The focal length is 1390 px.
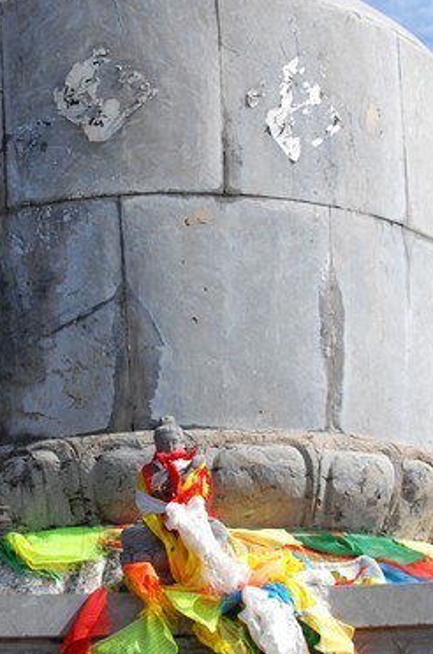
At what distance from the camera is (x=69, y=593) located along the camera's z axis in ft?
14.5

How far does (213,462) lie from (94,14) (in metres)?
1.78

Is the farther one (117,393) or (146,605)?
(117,393)

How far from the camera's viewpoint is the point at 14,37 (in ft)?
17.5

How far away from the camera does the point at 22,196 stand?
519 cm

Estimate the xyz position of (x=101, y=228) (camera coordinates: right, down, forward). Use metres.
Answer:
(-0.43, -0.36, 5.11)

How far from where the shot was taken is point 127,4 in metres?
5.31

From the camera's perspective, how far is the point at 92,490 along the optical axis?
16.1ft

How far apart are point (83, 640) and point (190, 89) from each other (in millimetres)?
2182

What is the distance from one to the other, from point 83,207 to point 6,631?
1.69m

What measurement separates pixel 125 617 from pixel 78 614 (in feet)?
0.47

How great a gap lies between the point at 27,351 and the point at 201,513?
109 cm

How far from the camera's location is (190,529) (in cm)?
427

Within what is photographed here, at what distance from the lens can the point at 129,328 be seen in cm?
504

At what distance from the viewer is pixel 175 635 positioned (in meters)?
4.16

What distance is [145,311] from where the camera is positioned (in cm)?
504

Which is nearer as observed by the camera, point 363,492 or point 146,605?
point 146,605

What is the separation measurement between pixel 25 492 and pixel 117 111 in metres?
1.46

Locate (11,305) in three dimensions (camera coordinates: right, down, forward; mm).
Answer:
(-761, -79, 5132)

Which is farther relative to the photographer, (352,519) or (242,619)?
(352,519)

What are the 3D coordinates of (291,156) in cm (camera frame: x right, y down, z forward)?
(28, -65, 530)
